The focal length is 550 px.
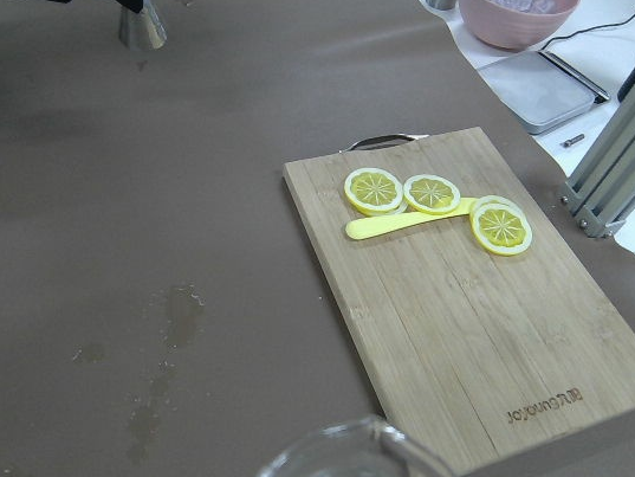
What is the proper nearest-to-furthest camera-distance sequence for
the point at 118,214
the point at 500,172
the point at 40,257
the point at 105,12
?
the point at 40,257, the point at 118,214, the point at 500,172, the point at 105,12

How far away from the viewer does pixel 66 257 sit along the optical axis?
48.8cm

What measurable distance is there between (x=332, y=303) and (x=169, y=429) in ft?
0.565

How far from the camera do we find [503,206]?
1.786 ft

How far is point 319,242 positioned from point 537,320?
7.99 inches

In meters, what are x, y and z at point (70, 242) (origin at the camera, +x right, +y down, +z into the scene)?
(-0.228, 0.003, 0.498)

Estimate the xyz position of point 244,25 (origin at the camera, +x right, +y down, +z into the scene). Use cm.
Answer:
(-9.9, -28.7, 73.5)

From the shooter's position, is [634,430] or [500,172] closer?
[634,430]

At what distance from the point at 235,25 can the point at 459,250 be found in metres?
0.440

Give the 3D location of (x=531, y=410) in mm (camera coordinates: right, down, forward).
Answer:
(167, 134, 432)

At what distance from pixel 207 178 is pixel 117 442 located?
0.271 meters

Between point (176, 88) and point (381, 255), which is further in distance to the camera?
point (176, 88)

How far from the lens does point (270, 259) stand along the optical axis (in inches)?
20.13

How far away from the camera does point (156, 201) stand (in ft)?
1.767

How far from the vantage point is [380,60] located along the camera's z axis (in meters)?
0.718

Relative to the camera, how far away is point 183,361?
442 millimetres

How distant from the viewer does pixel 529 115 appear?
31.15 inches

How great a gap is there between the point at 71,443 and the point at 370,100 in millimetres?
485

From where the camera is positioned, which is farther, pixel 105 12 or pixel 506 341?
pixel 105 12

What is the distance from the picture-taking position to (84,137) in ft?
1.902

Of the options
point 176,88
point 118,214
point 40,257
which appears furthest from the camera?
point 176,88

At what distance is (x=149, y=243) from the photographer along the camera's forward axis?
507 millimetres

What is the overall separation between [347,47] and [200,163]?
0.285m
